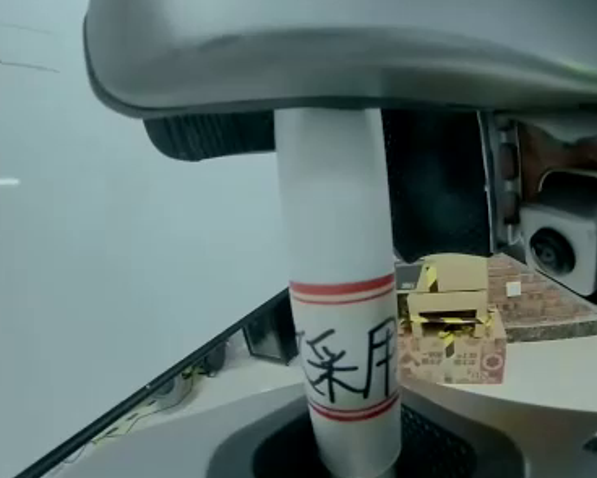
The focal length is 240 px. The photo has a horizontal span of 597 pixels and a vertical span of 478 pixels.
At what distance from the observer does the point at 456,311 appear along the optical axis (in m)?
0.980

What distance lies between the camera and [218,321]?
47.7 cm

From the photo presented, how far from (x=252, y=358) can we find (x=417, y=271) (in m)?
1.435

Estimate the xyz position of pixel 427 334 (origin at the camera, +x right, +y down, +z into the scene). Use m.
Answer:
(0.639, 0.496, 1.074)

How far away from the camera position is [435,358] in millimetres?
1063

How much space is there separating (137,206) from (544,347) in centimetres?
194.7

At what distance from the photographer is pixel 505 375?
0.914 meters

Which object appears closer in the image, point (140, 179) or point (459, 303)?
point (140, 179)

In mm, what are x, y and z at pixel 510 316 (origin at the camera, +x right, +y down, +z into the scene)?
(1300, 499, 1125)

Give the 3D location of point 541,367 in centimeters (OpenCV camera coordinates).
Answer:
(129.4, 72.7, 83.2)

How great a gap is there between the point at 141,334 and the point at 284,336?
1.475 m

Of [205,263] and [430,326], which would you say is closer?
[205,263]

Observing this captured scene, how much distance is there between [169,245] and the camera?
0.413 m

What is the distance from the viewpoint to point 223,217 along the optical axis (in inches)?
20.88

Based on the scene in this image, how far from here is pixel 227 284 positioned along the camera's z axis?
1.692ft

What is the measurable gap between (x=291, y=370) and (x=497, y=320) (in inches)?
53.31

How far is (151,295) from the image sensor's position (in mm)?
370

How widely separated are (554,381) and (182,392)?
2295 millimetres

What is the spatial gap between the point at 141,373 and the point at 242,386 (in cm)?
143.8

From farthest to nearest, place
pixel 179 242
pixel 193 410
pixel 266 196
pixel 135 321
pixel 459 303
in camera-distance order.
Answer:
pixel 193 410, pixel 459 303, pixel 266 196, pixel 179 242, pixel 135 321

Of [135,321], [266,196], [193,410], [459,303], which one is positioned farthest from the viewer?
[193,410]

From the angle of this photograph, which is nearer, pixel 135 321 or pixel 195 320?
pixel 135 321

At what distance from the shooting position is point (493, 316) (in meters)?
1.035
